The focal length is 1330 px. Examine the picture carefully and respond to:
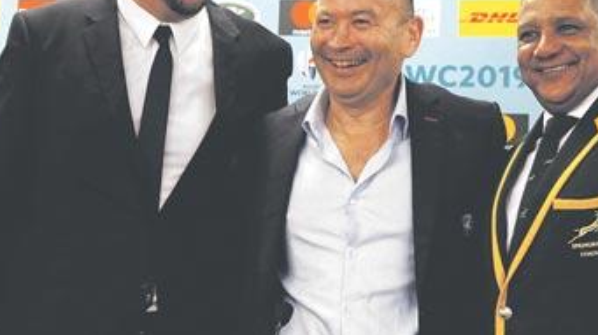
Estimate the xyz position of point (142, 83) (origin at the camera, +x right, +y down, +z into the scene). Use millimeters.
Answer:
(-384, -208, 3313)

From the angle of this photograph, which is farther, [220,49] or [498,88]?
[498,88]

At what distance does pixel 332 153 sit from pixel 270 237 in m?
0.26

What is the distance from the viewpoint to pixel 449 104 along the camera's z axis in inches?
128

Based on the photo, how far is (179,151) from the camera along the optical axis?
328 centimetres

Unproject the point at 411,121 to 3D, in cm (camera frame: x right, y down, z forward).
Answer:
(27, -11, 320)

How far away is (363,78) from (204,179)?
0.46 meters

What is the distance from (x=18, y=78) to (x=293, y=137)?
674 millimetres

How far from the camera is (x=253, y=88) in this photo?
11.3 ft

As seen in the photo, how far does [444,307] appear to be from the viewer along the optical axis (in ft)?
9.89

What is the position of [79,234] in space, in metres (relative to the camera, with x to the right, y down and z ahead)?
(-0.52, 0.16, 3.20)

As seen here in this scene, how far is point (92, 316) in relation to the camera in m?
3.17

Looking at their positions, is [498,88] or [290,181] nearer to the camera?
[290,181]

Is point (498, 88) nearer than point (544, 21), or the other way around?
point (544, 21)

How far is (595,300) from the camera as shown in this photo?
2.79m

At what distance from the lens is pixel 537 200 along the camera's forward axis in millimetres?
2904

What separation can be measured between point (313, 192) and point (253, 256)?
8.1 inches

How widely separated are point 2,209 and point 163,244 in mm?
393

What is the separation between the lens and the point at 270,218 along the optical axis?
3.13 m

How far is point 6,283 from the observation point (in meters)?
3.26

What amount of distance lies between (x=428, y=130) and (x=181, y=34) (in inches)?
27.2
